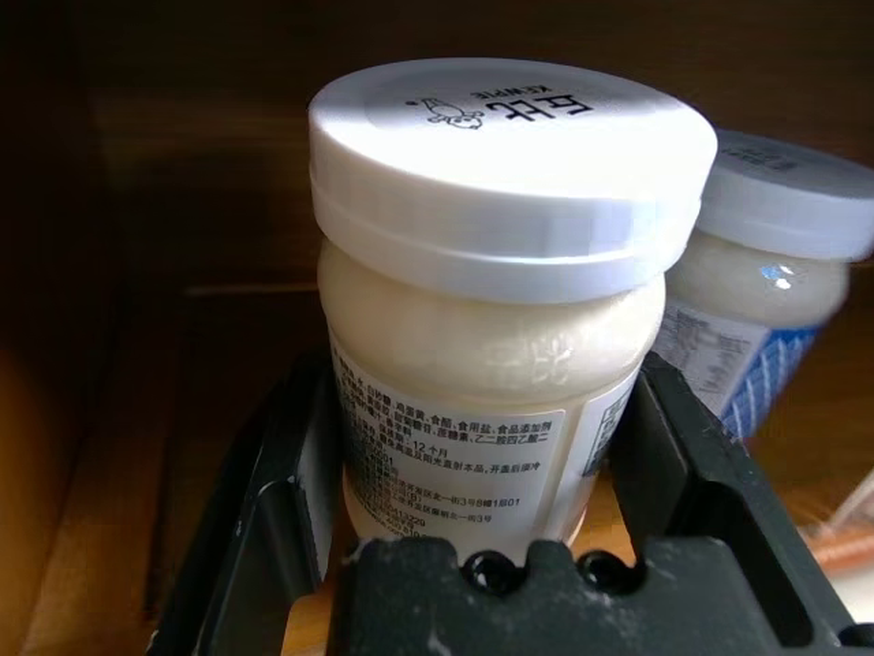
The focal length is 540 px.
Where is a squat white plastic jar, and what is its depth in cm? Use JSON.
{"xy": [508, 204], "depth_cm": 5.4}
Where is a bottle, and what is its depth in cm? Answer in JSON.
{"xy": [759, 279], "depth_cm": 12.1}
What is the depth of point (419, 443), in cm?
7.4
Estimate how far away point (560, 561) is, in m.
0.061
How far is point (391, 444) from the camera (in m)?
0.077
